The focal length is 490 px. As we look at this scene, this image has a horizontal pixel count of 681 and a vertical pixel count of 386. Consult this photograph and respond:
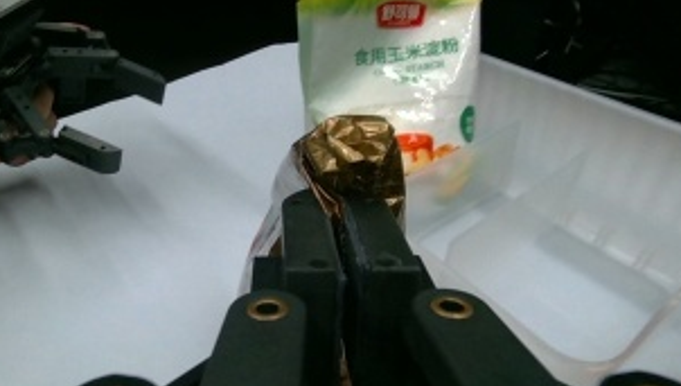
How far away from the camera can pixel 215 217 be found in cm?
36.7

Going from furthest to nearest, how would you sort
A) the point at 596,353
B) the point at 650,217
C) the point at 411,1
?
the point at 411,1, the point at 650,217, the point at 596,353

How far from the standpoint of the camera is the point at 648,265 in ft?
1.05

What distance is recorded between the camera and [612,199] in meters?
0.32

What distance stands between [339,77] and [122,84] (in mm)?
166

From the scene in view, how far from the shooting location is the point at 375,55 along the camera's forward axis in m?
0.34

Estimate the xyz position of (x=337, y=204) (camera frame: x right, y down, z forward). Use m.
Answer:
(-0.001, 0.002, 0.110)

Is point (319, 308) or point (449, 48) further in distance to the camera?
point (449, 48)

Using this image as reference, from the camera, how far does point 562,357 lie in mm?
222

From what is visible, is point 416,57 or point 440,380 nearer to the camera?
point 440,380

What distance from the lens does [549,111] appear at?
333 millimetres

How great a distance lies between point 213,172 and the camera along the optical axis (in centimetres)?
41.1

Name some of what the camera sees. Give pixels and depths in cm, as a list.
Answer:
- pouch (400, 48): 34.0 cm
- tray (603, 195): 32.3 cm

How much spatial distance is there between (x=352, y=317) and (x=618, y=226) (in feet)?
0.97

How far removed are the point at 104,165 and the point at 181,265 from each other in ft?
0.28

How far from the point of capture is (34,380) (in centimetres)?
26.0

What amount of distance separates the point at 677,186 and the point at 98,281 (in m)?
0.35

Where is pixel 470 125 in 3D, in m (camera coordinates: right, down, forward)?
(0.087, -0.046, 0.345)
